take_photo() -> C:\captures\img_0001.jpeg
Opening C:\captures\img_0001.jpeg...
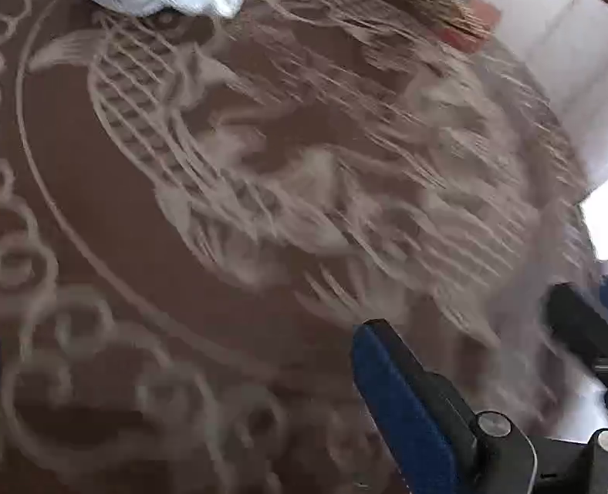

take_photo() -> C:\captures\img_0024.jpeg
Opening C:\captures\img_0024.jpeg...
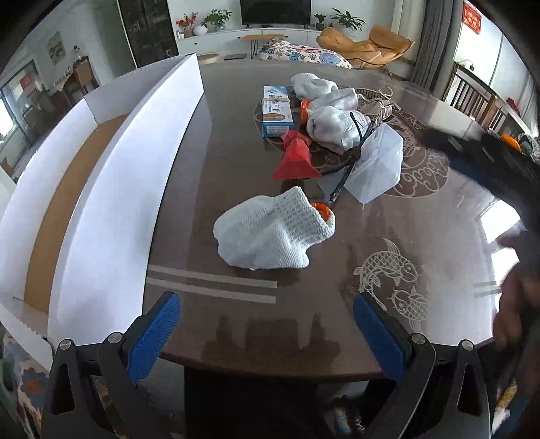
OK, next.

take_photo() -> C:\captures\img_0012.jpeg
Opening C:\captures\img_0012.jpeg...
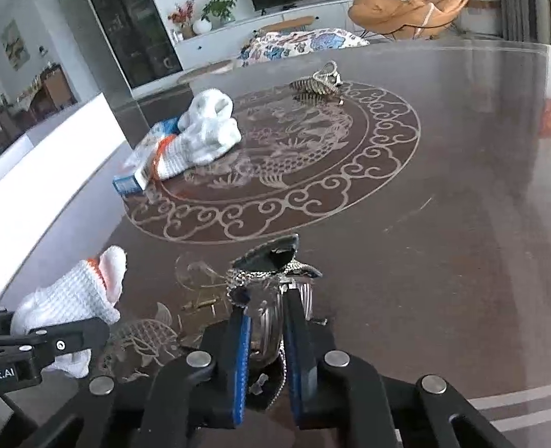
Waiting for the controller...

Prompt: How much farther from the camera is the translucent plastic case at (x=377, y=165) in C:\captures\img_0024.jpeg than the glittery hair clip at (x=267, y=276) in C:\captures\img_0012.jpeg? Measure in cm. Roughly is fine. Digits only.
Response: 3

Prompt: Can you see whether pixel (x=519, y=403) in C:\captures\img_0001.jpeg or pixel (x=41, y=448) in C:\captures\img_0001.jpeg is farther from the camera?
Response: pixel (x=519, y=403) in C:\captures\img_0001.jpeg

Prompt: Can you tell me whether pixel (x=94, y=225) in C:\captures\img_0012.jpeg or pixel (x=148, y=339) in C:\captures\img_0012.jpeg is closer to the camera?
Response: pixel (x=148, y=339) in C:\captures\img_0012.jpeg

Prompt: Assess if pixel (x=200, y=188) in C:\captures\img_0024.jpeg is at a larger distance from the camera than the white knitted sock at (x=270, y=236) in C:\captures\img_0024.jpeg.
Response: yep

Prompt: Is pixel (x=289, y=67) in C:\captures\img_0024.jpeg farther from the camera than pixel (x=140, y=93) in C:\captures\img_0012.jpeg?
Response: nope

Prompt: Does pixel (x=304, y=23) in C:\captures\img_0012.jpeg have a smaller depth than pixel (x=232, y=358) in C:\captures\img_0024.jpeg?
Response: nope

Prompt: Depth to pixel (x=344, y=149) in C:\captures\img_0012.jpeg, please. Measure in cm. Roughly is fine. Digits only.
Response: 29

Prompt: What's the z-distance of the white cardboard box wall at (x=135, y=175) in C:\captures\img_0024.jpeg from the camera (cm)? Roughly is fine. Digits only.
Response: 17

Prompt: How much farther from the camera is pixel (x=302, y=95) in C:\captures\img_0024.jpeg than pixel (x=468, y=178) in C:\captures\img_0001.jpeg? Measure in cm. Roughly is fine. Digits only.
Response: 8

